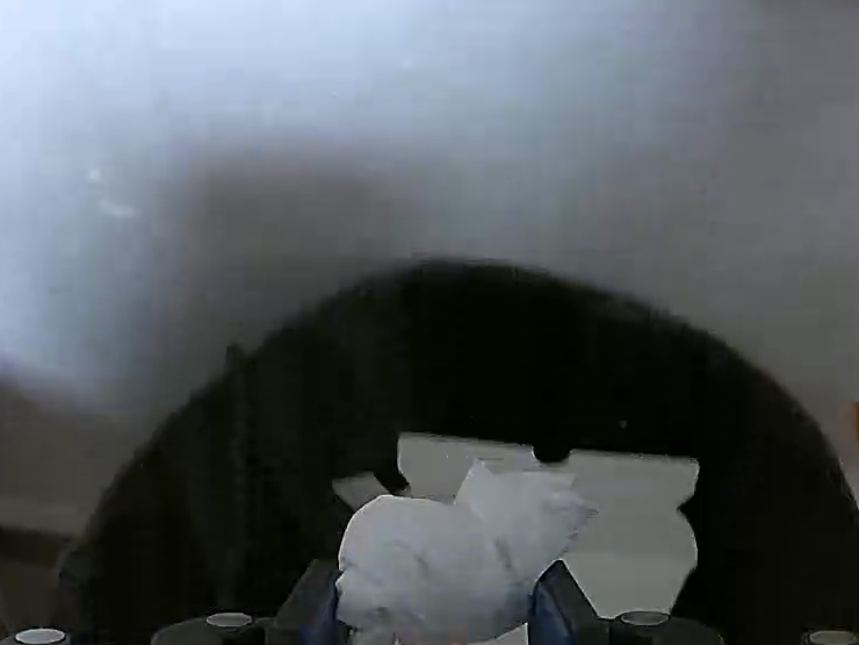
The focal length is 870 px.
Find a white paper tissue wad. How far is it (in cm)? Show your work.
Position in the image: (425, 571)
Edge pixels: (402, 497), (477, 643)
Apparent size = sqrt((477 - 402)**2 + (643 - 497)**2) = 164 px
Physical size ~ 2.9 cm
Depth = focal length * physical size / apparent size = 870 * 2.9 / 164 = 15.4 cm
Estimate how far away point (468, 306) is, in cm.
33.6
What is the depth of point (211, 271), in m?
0.337
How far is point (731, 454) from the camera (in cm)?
35.8
